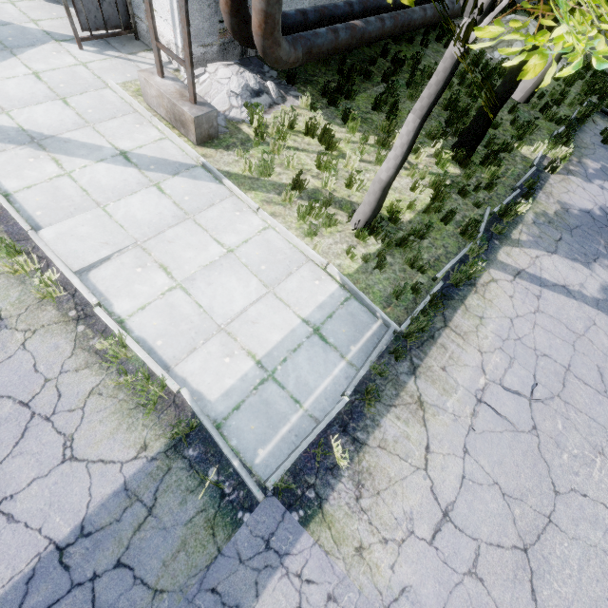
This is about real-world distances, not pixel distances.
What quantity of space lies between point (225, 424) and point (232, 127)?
628 cm

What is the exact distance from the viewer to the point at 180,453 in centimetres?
363

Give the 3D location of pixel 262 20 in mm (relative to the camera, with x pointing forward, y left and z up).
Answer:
(5832, 793, 5440)

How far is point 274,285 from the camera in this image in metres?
5.05

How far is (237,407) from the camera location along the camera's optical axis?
13.2ft

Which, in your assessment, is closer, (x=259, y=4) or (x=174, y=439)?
(x=174, y=439)

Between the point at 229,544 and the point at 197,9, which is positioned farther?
the point at 197,9

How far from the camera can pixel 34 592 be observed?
2861 millimetres

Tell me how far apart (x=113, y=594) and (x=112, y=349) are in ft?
8.09

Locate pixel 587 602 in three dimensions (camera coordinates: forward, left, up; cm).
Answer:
(376, -351, -370)

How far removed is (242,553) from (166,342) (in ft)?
8.78

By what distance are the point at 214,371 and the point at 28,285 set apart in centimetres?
285

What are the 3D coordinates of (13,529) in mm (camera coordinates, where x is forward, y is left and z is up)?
(3035, 2898, -2253)

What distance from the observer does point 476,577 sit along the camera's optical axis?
3648 mm

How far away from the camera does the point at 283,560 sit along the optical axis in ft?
11.0

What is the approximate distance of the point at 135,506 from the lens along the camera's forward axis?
3.31 m

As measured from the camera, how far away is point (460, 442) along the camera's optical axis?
4414mm

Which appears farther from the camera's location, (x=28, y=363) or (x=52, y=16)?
(x=52, y=16)

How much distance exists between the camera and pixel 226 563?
3.24 meters

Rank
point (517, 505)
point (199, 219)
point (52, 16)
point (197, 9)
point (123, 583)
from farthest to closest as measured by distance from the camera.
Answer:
1. point (52, 16)
2. point (197, 9)
3. point (199, 219)
4. point (517, 505)
5. point (123, 583)

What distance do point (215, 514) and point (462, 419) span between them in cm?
364

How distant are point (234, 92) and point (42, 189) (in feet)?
14.7

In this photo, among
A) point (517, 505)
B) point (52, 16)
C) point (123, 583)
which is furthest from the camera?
point (52, 16)
